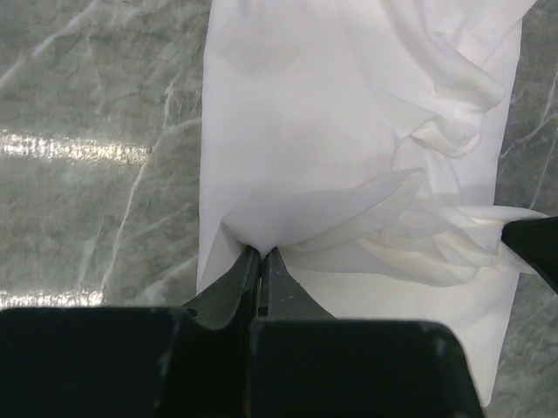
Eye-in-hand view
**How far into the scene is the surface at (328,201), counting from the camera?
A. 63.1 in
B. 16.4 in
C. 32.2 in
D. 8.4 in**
D

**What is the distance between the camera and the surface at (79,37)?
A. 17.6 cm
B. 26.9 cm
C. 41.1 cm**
A

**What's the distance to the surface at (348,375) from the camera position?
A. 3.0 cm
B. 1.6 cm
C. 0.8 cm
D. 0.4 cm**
A

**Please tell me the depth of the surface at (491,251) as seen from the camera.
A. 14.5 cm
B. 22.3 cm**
B

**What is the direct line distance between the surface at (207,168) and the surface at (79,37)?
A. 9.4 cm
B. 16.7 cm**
A

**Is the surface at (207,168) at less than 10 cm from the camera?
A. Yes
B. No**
B

